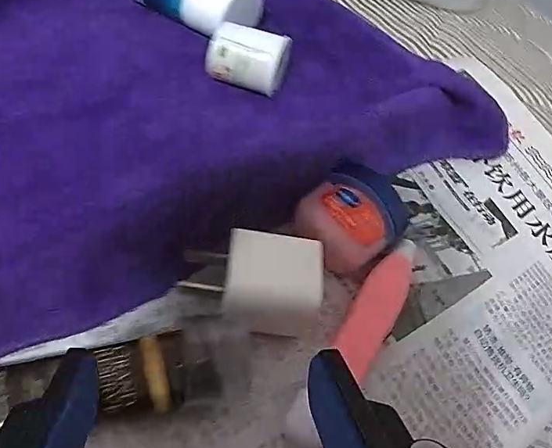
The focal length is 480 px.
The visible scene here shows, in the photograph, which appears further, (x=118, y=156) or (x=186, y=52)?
(x=186, y=52)

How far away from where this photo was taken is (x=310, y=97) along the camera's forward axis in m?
0.229

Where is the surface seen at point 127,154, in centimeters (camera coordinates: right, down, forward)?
(-5.9, -2.8, 18.5)

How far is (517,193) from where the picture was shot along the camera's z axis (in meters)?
0.227

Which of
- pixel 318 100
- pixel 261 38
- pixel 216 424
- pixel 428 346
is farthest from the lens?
pixel 318 100

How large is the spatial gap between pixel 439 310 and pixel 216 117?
12.4 cm

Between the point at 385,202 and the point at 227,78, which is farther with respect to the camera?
the point at 227,78

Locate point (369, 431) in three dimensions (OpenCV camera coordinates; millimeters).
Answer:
(19, 39, 84)

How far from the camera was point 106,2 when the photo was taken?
0.829 ft

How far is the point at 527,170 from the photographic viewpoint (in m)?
0.239

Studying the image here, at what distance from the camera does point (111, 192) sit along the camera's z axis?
6.80 inches

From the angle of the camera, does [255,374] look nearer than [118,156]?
Yes

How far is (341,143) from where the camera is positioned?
17.1 cm

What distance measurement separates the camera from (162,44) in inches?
9.27

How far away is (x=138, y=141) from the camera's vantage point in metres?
0.191

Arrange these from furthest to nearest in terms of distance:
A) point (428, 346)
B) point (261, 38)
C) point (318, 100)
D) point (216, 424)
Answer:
point (318, 100) → point (261, 38) → point (428, 346) → point (216, 424)

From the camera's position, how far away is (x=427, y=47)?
30.4 cm

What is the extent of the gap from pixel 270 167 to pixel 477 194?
121 millimetres

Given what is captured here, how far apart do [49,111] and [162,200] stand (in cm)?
9.9

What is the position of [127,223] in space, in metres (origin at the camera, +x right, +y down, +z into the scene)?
(-0.041, 0.000, 0.128)

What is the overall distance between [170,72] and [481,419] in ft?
0.663

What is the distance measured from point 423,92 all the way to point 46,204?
0.522ft

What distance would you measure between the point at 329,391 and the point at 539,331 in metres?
0.127
